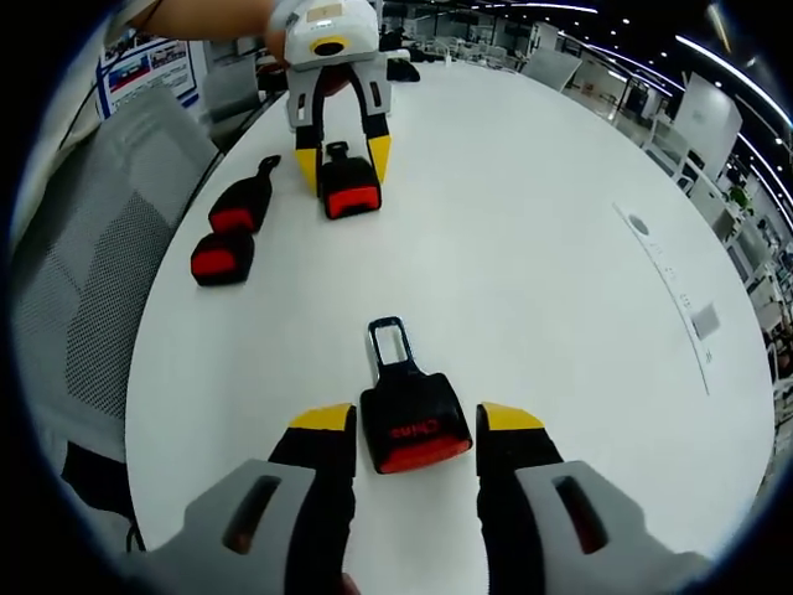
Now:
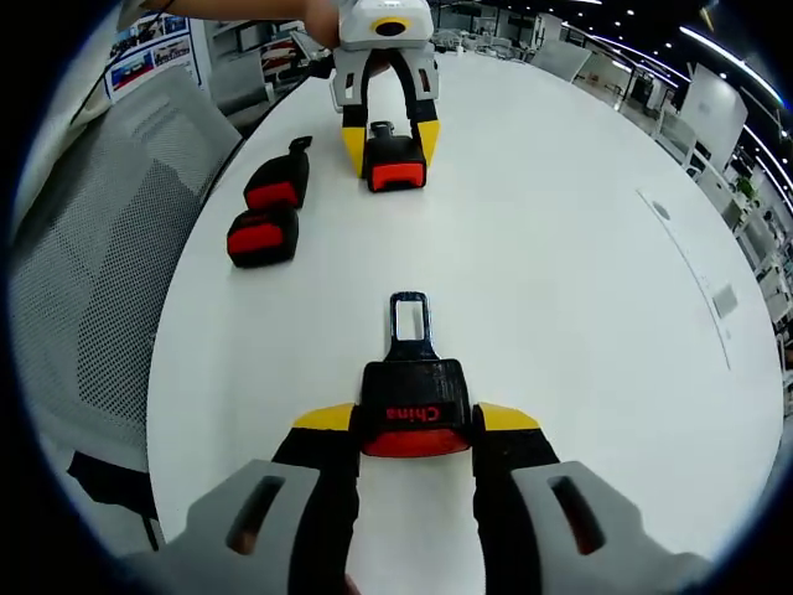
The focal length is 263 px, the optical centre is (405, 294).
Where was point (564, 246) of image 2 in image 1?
[518, 267]
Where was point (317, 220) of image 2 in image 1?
[274, 244]
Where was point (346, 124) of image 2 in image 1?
[299, 146]
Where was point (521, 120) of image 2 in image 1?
[496, 133]
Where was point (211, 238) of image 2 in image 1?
[183, 257]
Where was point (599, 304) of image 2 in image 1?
[551, 330]
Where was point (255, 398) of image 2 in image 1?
[210, 407]
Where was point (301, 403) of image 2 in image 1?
[245, 415]
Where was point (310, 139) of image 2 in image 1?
[278, 158]
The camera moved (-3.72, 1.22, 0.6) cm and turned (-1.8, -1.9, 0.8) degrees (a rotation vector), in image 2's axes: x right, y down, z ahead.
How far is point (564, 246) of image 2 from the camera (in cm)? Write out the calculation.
Same point in image 1: (518, 267)
Lens distortion: too large to triangulate
Depth by eye ≈ 19.9 cm
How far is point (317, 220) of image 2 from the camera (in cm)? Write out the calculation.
Same point in image 1: (274, 244)
Lens distortion: too large to triangulate
Depth by eye ≈ 20.3 cm
